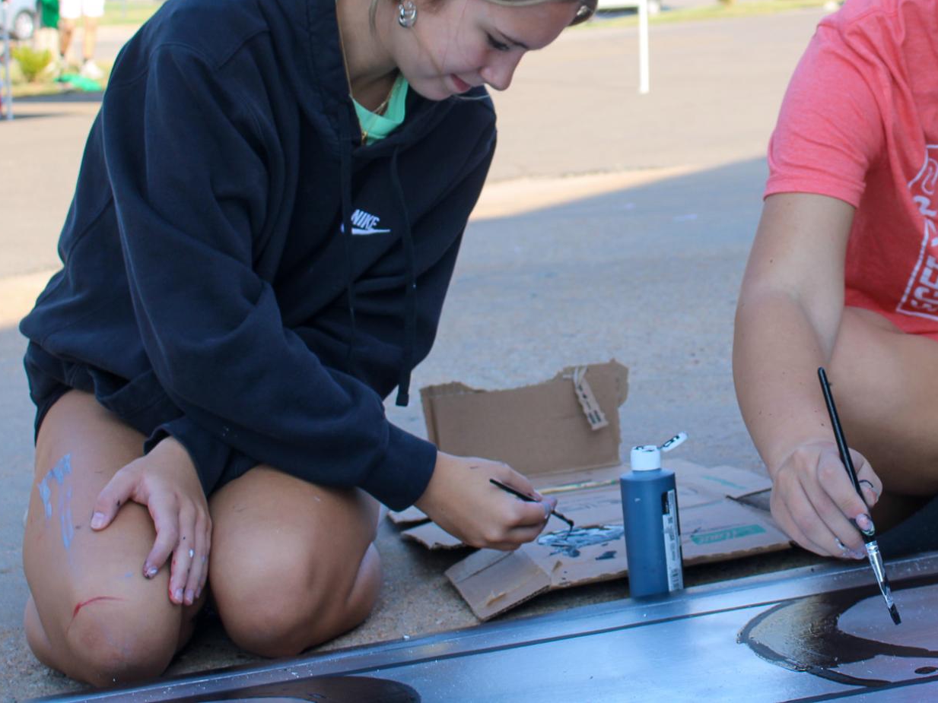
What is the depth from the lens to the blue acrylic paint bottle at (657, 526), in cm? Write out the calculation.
Edges: (653, 444), (650, 598)
Actual size across the view ≈ 21.3 cm
Apparent size = √((653 - 650)² + (598 - 444)²) = 154 px
Focal length ≈ 1410 px
Distance = focal length × actual size / apparent size = 1410 × 21.3 / 154 = 195.0 cm
